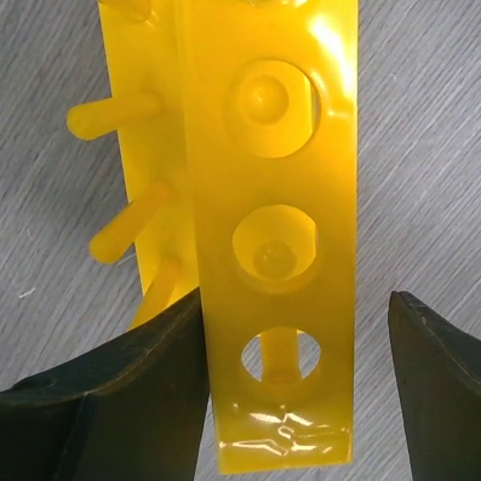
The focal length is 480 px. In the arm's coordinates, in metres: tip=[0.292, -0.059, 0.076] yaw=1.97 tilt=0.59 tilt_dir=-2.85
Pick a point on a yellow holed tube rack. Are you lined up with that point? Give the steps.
Yellow holed tube rack: at (265, 24)
Spot straight below the gripper: (303, 302)
Gap right in the picture ≈ -0.010 m
Gap up in the picture ≈ 0.076 m
Picture right, in the arm's axes = (cos(yaw), sin(yaw)) = (cos(1.97), sin(1.97)) = (-0.389, 0.921)
Picture up, in the arm's axes = (-sin(yaw), cos(yaw)) = (-0.921, -0.389)
Move = gap right * picture right + gap up * picture up = -0.010 * (-0.389, 0.921) + 0.076 * (-0.921, -0.389) = (-0.066, -0.039) m
Target = tip + move = (0.292, -0.059) + (-0.066, -0.039) = (0.226, -0.098) m
Distance to move = sqrt((-0.066)^2 + (-0.039)^2) = 0.077 m
Lined up (within 0.02 m)? 0.077 >= 0.02, so no
